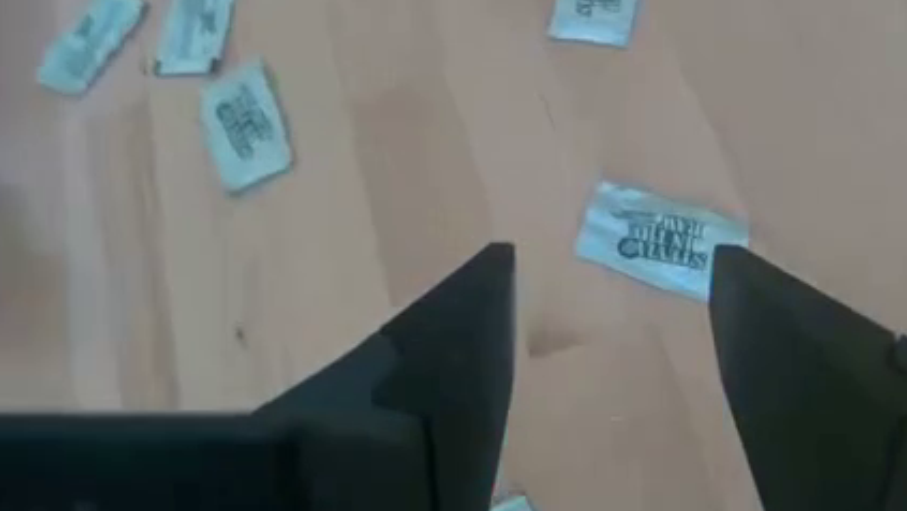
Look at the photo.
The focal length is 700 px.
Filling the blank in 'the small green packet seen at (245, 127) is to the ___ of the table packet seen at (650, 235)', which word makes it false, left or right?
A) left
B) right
B
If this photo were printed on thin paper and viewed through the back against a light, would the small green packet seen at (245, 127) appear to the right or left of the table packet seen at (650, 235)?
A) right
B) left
A
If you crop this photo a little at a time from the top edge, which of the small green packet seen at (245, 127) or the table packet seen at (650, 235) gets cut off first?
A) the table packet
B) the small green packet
B
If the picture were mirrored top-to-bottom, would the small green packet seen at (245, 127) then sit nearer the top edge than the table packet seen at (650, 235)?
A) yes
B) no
B
